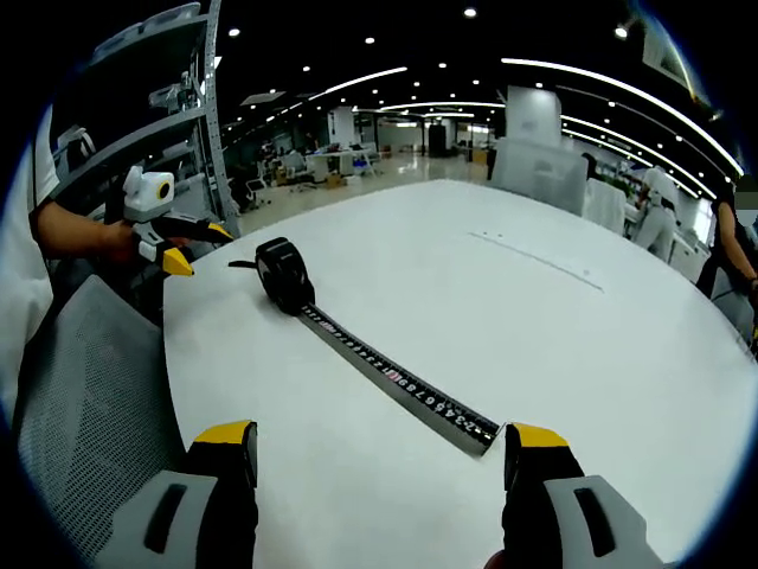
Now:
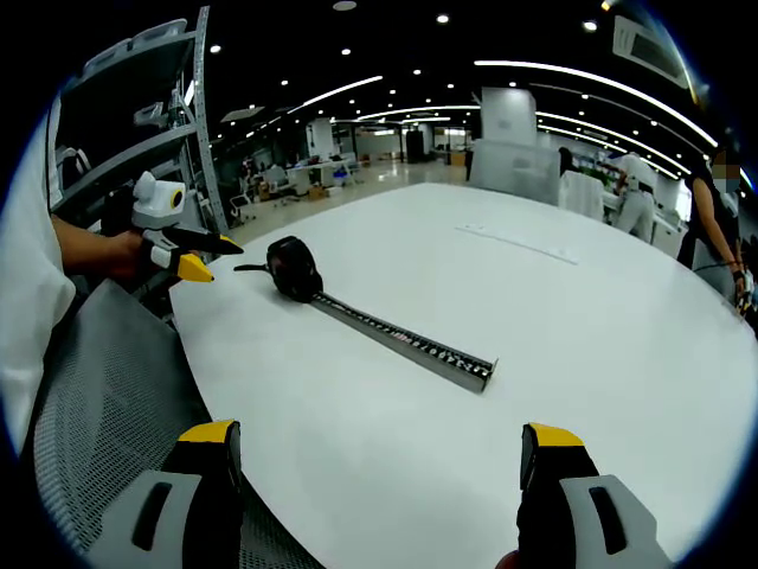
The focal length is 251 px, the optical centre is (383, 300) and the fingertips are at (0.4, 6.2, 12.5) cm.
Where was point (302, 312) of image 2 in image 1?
[289, 322]
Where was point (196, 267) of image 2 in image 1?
[178, 263]
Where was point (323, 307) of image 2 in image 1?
[311, 324]
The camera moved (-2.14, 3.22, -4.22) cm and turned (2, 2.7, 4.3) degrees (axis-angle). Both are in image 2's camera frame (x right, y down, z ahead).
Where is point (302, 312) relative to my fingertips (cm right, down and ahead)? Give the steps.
Same point in image 1: (289, 322)
Lens distortion: too large to triangulate
Depth by eye: about 31.9 cm
Right of the camera: about -10.6 cm
Down from the camera: about 1.5 cm
Offset = (right, down, depth) - fingertips = (-10.6, 1.5, 31.9) - (0.4, 6.2, 12.5) = (-11.0, -4.7, 19.4) cm
Is that point where the fingertips would close? no
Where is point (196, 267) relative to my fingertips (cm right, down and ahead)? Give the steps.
Same point in image 1: (178, 263)
Lens distortion: too large to triangulate
Depth by eye: about 21.7 cm
Right of the camera: about -20.4 cm
Down from the camera: about -3.6 cm
Offset = (right, down, depth) - fingertips = (-20.4, -3.6, 21.7) - (0.4, 6.2, 12.5) = (-20.8, -9.8, 9.2) cm
Is that point where the fingertips would close? no
